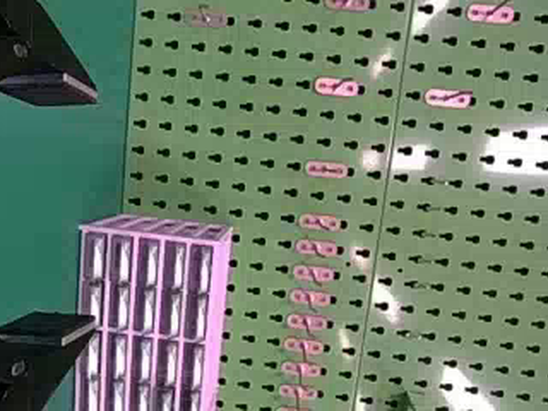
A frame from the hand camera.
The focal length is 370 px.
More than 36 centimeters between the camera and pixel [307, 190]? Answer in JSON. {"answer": true}
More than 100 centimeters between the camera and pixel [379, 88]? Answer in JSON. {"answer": false}
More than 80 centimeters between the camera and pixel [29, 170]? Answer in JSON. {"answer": false}
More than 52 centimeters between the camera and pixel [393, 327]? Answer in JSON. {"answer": true}
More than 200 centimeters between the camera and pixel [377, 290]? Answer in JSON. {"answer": false}
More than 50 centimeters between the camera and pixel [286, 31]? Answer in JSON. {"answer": true}
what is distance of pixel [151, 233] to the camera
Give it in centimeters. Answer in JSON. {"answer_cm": 56.6}
